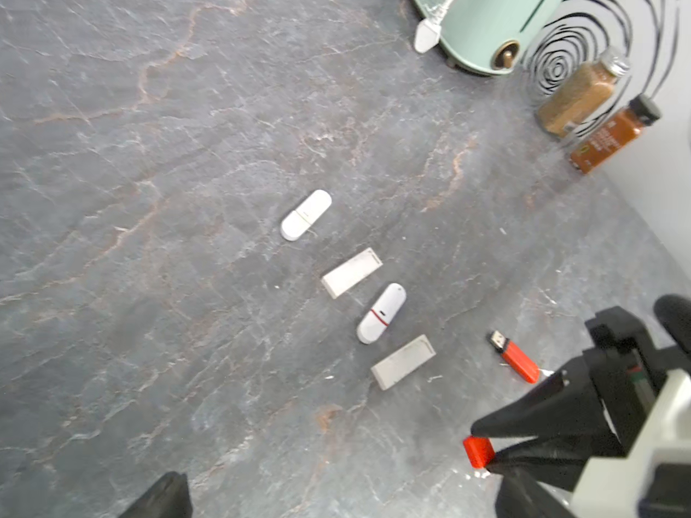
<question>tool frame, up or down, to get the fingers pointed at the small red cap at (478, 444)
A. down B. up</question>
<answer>A</answer>
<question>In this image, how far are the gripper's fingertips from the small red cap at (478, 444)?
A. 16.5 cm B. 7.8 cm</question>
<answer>A</answer>
